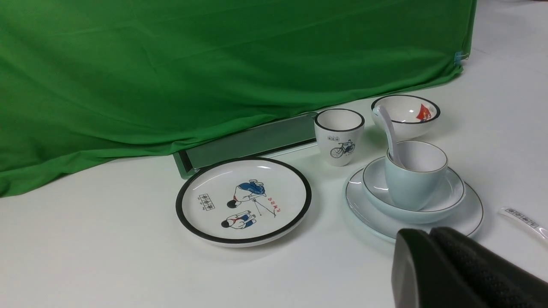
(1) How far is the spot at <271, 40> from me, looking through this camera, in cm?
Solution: ~69.9 centimeters.
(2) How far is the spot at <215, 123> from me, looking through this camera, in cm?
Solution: ~72.8 centimeters.
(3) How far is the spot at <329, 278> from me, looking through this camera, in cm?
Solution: ~44.4 centimeters.
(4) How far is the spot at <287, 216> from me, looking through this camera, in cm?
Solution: ~52.2 centimeters.
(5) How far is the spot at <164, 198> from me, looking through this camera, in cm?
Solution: ~58.0 centimeters.
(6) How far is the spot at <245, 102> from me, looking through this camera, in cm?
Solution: ~73.2 centimeters.
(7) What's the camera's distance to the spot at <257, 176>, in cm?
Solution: ~60.3 centimeters.
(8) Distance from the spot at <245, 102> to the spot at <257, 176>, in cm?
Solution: ~18.9 centimeters.
